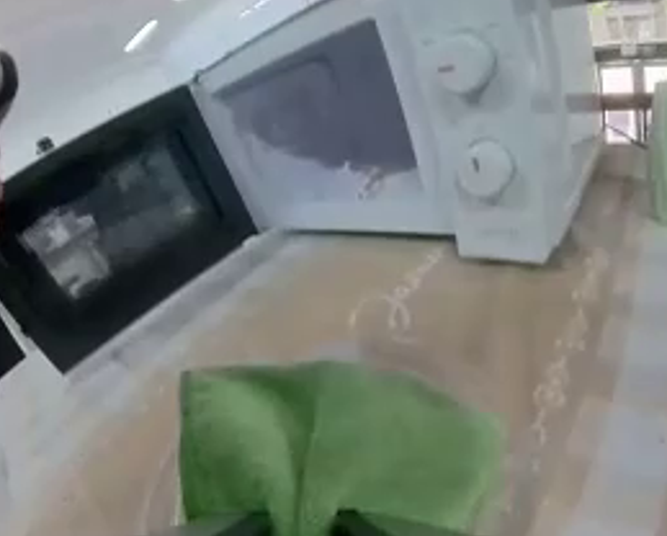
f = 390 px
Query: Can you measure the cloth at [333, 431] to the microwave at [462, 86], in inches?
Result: 9.2 inches
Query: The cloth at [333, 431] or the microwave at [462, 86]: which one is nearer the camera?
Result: The cloth
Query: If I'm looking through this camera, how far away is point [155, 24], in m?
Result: 3.729 metres
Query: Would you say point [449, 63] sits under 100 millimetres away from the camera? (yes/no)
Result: No
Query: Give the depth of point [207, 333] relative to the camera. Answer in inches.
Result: 16.3 inches
